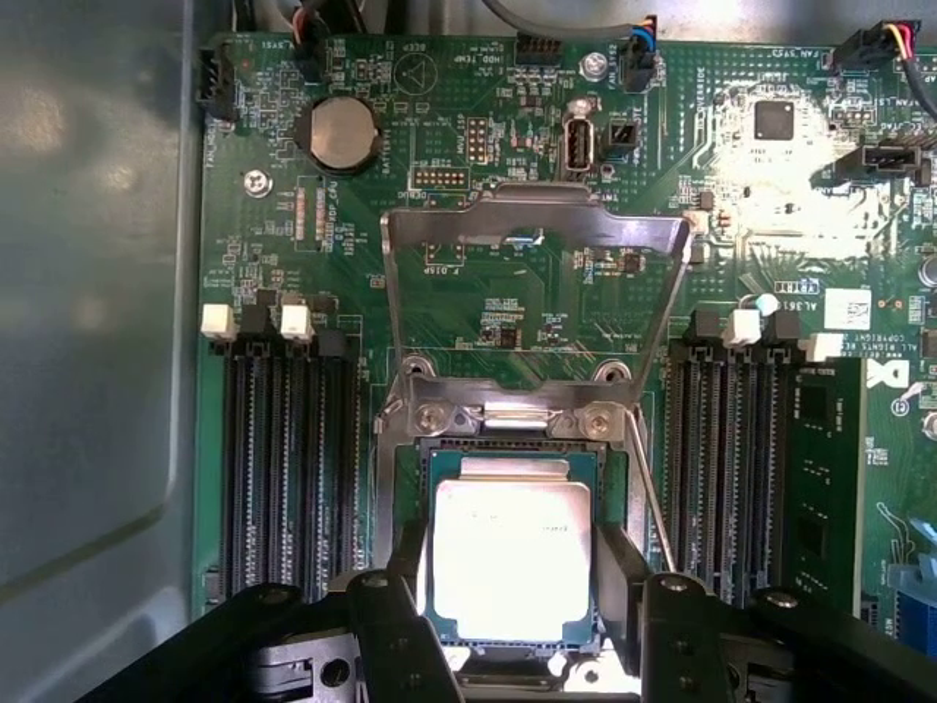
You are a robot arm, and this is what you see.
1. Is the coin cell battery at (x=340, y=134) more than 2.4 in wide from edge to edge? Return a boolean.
false
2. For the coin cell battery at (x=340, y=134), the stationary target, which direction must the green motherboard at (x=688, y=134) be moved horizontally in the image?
left
